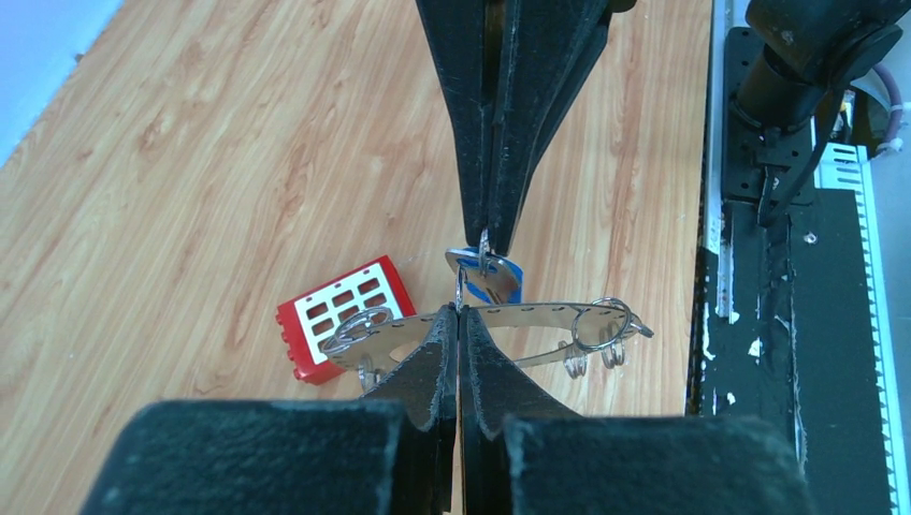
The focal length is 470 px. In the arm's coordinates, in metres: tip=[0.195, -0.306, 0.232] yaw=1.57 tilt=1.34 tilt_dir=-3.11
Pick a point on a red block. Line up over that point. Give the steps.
Red block: pixel (369, 287)
Spot straight below the gripper: (501, 411)
Gap right in the image: about -0.098 m
Gap up in the image: about 0.089 m
Image right, in the arm's axes = (cos(yaw), sin(yaw)) = (cos(1.57), sin(1.57)) = (0.001, 1.000)
Image up, in the arm's axes = (-sin(yaw), cos(yaw)) = (-1.000, 0.001)
Move = gap right * image right + gap up * image up = -0.098 * (0.001, 1.000) + 0.089 * (-1.000, 0.001) = (-0.089, -0.098) m
Goal = tip + move = (0.195, -0.306) + (-0.089, -0.098) = (0.106, -0.404) m
Length of the move = sqrt((-0.089)^2 + (-0.098)^2) = 0.132 m
Lined up already (within 0.02 m)? 0.132 >= 0.02, so no
